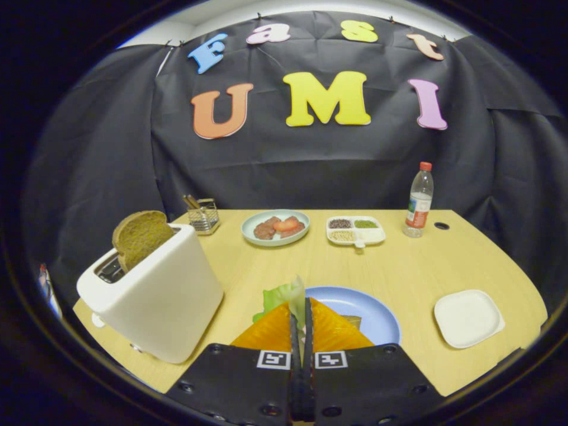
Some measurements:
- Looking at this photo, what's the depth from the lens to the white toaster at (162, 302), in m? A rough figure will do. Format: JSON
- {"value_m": 0.16}
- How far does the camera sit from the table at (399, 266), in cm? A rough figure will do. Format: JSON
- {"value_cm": 34}
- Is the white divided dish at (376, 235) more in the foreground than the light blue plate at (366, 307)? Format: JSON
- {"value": false}
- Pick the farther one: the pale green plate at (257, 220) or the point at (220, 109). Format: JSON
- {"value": "point at (220, 109)"}
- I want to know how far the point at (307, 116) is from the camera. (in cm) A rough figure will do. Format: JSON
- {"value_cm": 69}
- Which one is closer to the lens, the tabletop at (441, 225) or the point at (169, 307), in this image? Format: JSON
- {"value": "point at (169, 307)"}
